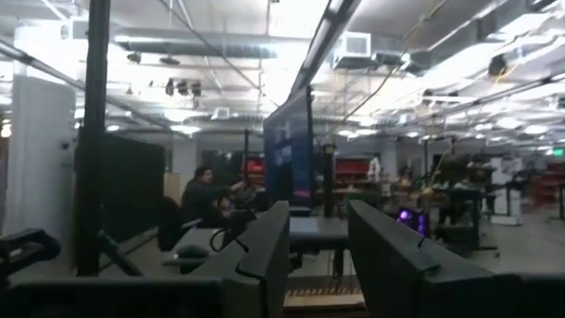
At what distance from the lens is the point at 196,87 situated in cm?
523.5

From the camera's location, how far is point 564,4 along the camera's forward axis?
10.749 ft

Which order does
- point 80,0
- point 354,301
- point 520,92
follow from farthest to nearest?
point 520,92, point 80,0, point 354,301

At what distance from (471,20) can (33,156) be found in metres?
5.45

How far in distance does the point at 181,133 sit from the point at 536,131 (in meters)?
6.79

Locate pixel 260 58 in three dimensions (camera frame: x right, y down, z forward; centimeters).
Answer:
(-30.0, -139.6, 423.8)

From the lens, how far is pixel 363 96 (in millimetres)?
5336

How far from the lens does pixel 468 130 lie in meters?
5.79

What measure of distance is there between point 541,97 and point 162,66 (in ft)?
20.86

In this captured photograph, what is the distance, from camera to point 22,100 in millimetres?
3341

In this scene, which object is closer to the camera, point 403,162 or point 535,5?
point 535,5

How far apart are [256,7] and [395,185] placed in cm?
397.4

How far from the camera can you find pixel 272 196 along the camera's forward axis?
1455mm

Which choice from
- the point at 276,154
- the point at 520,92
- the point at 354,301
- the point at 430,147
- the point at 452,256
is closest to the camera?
the point at 452,256

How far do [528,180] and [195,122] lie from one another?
21.060ft

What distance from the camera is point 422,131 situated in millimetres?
5836

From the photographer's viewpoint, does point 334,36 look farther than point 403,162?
No

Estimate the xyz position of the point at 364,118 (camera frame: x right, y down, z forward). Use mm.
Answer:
(1554, -760, 5742)

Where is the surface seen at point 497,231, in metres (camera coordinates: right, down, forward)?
(4.021, 1.355, 5.594)

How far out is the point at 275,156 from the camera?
1452mm

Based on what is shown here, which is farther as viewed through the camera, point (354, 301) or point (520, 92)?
point (520, 92)

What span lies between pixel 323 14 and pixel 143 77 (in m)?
2.90

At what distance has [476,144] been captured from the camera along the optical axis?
5.78 m
